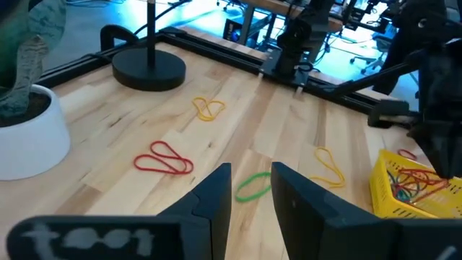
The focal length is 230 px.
In the approach direction, what's the distance between the fingertips and the white plant pot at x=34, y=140? (Unit: mm)
140 mm
Going 100 mm along the direction the fingers point: short of the shallow yellow plastic bin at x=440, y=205 still? Answer yes or no.
yes
Does reaching the white plant pot mean moving the hand left or right?
left
Before grasping the shallow yellow plastic bin, what lateral and vertical alignment move is needed? (Unit: mm)
right: 326 mm; down: 183 mm
